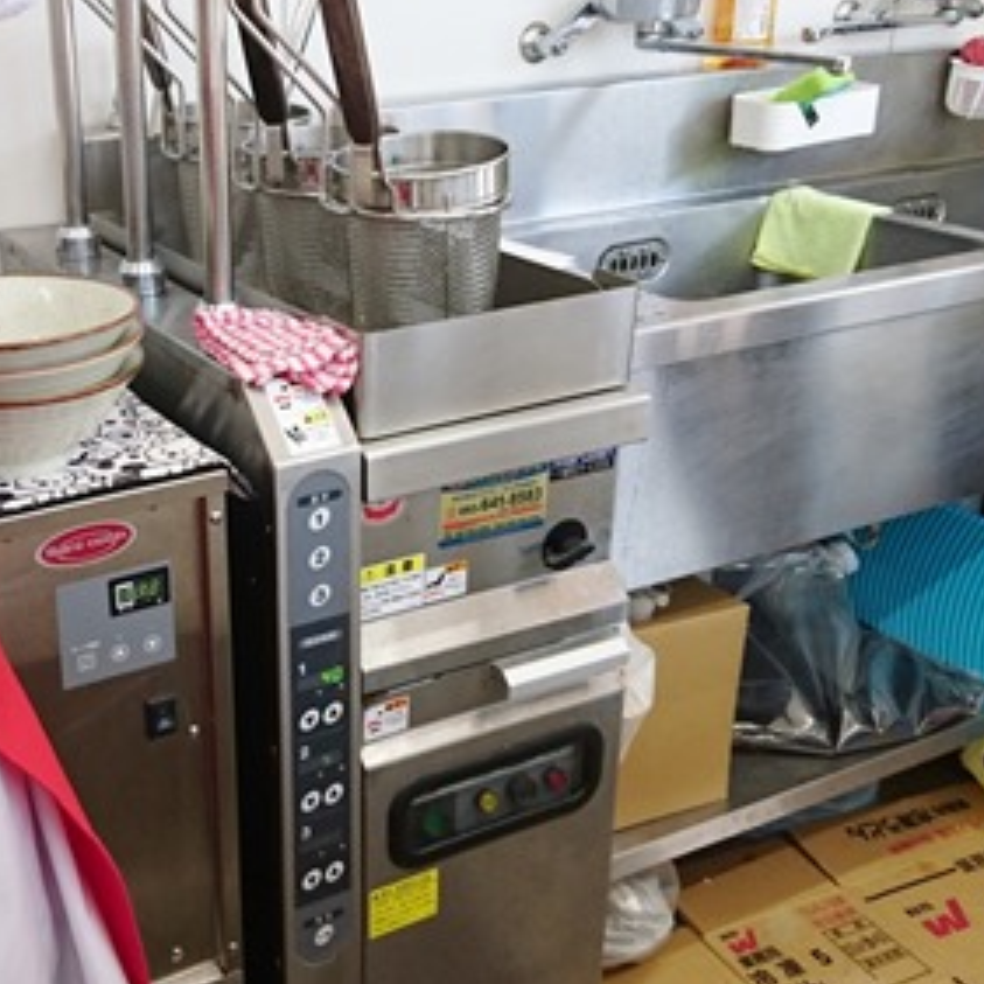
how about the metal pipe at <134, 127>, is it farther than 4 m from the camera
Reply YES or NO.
NO.

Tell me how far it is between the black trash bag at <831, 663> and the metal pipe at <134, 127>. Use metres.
1.24 m.

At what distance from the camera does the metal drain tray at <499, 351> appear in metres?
1.49 m.

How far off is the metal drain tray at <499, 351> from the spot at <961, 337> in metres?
0.73 m.

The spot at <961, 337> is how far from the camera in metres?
1.92 m.

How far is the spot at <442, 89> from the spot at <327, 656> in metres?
0.95 m.

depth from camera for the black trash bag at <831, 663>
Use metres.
2.27 m.

